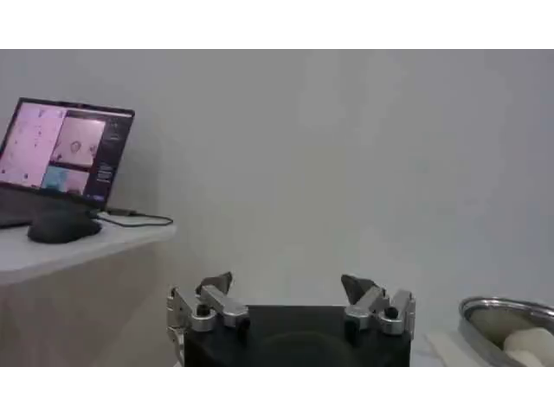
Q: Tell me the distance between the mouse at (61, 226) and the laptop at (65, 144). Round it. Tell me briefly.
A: approx 0.41 m
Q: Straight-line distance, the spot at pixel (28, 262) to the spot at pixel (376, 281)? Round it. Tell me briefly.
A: It comes to 0.63 m.
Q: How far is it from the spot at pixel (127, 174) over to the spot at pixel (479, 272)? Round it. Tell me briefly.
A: Estimated: 0.91 m.
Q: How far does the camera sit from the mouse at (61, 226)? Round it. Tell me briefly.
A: I'd say 0.44 m.
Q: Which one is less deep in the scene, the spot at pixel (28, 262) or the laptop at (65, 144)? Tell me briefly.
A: The spot at pixel (28, 262), by the look of it.
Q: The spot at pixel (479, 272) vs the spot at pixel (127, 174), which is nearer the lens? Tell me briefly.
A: The closer one is the spot at pixel (479, 272).
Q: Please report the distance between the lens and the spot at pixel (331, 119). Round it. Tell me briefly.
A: Roughly 0.65 m from the viewpoint.
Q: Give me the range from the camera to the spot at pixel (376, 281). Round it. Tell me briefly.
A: 0.66 m, roughly.
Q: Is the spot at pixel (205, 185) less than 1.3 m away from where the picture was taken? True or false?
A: True
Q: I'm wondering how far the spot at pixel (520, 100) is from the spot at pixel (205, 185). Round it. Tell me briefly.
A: Looks like 0.71 m.
